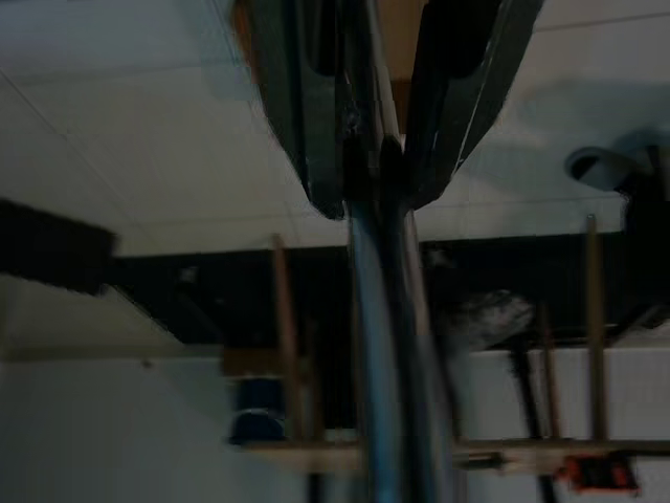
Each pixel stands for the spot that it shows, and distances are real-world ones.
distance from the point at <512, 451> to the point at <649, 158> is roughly 808 millimeters
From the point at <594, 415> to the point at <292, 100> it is 1292 millimeters.
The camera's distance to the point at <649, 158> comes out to 1051 millimeters.
